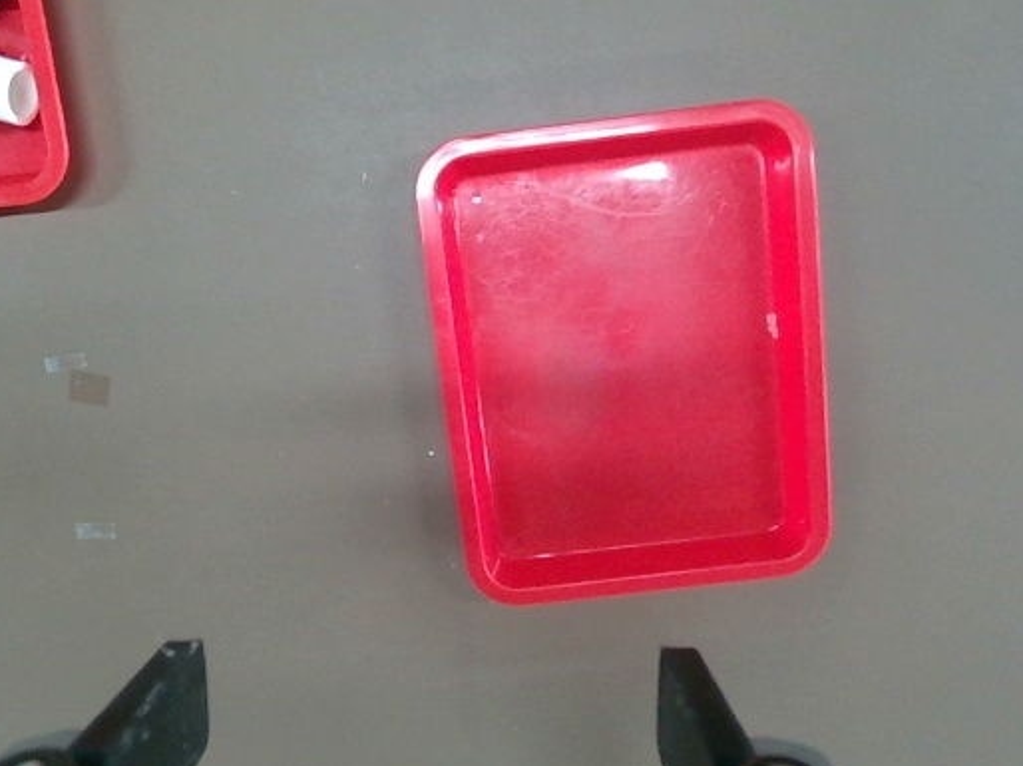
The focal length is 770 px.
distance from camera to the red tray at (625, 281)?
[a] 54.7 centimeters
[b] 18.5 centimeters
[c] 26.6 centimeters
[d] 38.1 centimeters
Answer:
a
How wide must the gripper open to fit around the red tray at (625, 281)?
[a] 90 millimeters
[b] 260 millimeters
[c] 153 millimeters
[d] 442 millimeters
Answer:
b
